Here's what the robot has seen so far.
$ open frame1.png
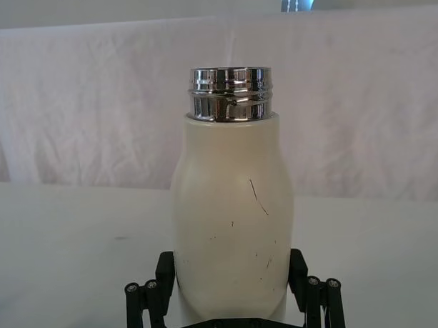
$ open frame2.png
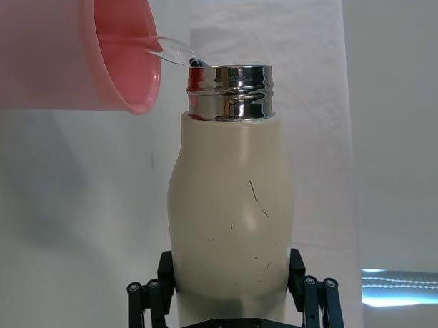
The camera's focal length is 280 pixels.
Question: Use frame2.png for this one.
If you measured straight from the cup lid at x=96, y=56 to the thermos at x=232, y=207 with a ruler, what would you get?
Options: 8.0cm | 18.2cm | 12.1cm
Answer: 8.0cm

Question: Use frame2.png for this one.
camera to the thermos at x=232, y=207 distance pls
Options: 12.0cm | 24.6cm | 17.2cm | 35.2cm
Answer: 12.0cm

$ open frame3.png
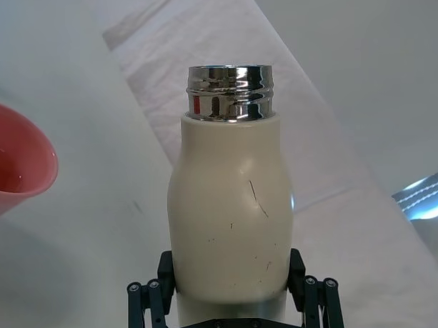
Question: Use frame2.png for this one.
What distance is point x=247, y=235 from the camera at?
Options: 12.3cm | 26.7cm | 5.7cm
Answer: 12.3cm

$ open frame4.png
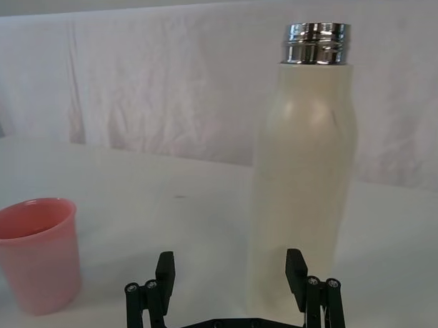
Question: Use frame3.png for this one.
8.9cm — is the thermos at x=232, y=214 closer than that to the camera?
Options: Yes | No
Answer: No

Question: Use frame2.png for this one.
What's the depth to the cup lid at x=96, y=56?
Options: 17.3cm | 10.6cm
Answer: 10.6cm

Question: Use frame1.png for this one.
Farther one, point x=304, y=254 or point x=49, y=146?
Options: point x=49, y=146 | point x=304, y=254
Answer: point x=49, y=146

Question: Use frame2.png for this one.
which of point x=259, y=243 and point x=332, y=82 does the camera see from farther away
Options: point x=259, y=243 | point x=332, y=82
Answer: point x=332, y=82

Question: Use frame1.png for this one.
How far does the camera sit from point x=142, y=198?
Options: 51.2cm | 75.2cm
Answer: 51.2cm

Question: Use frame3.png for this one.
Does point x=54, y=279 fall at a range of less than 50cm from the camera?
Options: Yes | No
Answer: Yes

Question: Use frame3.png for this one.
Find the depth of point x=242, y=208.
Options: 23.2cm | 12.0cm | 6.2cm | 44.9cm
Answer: 12.0cm

